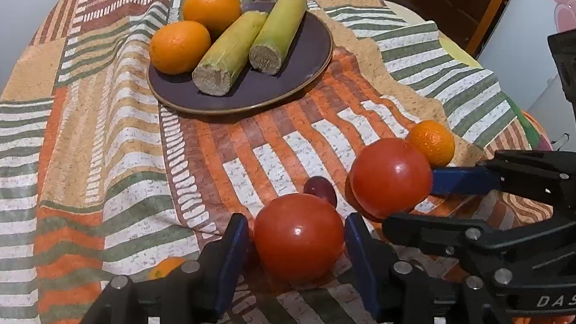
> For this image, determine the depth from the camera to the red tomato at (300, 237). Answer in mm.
about 105 millimeters
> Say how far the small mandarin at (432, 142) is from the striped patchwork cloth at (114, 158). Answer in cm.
about 23.3 centimeters
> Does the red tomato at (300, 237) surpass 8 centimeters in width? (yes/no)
no
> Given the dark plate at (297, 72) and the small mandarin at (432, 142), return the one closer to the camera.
the small mandarin
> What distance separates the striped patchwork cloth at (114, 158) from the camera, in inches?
about 6.1 inches
